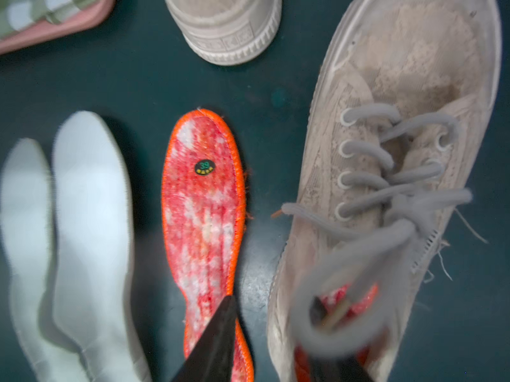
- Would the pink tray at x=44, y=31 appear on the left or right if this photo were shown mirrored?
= right
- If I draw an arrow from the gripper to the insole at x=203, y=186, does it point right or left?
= left
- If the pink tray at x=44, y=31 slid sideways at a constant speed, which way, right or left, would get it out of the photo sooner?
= left
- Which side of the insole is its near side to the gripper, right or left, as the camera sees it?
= right
